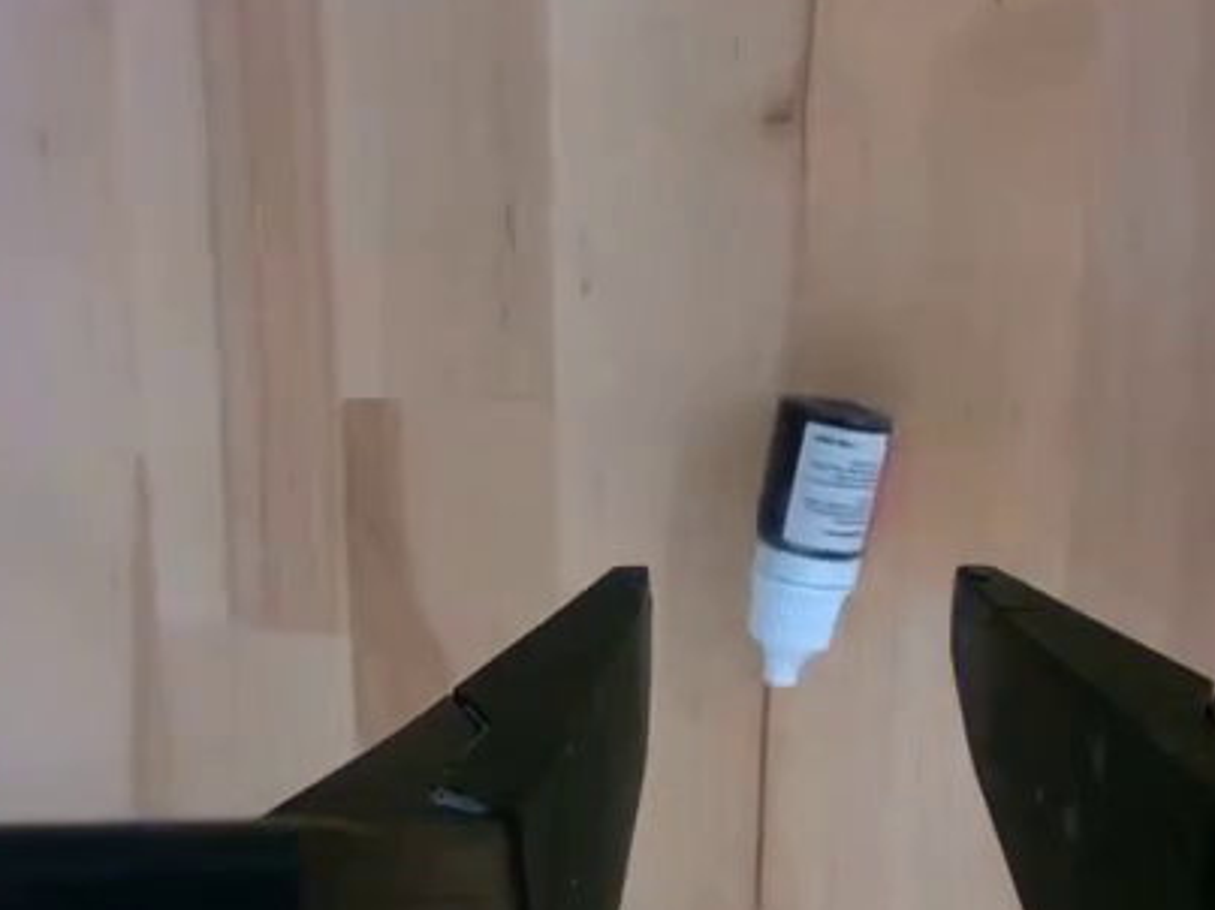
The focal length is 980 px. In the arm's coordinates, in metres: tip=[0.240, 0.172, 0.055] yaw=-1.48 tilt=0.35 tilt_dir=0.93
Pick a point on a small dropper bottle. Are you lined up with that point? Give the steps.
Small dropper bottle: pixel (830, 432)
Spot straight below the gripper: (872, 530)
Error right in the image: about -0.006 m
Error up in the image: about 0.016 m
Image right, in the arm's axes = (cos(yaw), sin(yaw)) = (cos(-1.48), sin(-1.48)) = (0.091, -0.996)
Image up, in the arm's axes = (-sin(yaw), cos(yaw)) = (0.996, 0.091)
Move = error right * image right + error up * image up = -0.006 * (0.091, -0.996) + 0.016 * (0.996, 0.091) = (0.015, 0.007) m
Goal = tip + move = (0.240, 0.172) + (0.015, 0.007) = (0.255, 0.179) m
Distance to move = sqrt(0.015^2 + 0.007^2) = 0.017 m
Lined up (within 0.02 m)? 0.017 < 0.02, so yes
